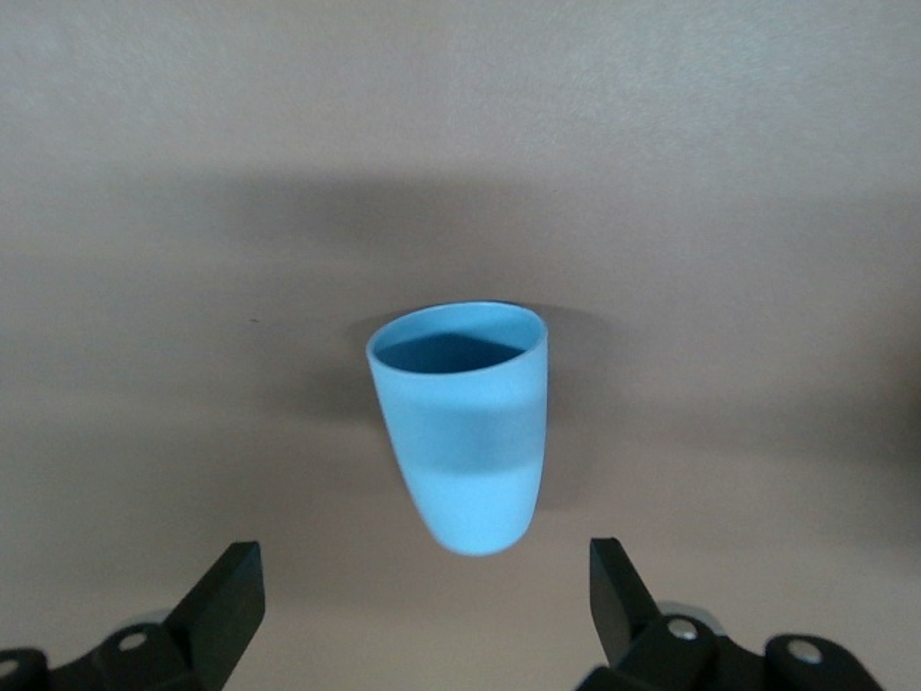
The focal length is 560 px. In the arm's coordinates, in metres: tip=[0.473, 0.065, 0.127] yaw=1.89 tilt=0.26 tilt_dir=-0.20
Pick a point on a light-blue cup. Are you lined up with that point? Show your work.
Light-blue cup: pixel (452, 461)
Spot straight below the gripper: (460, 430)
Gap right in the picture ≈ -0.003 m
Gap up in the picture ≈ -0.017 m
Picture right, in the arm's axes = (cos(yaw), sin(yaw)) = (cos(1.89), sin(1.89)) = (-0.314, 0.949)
Picture up, in the arm's axes = (-sin(yaw), cos(yaw)) = (-0.949, -0.314)
Move = gap right * picture right + gap up * picture up = -0.003 * (-0.314, 0.949) + (-0.017) * (-0.949, -0.314) = (0.017, 0.002) m
Goal = tip + move = (0.473, 0.065) + (0.017, 0.002) = (0.490, 0.067) m
Distance to move = sqrt(0.017^2 + 0.002^2) = 0.017 m
Lined up (within 0.02 m)? 0.017 < 0.02, so yes
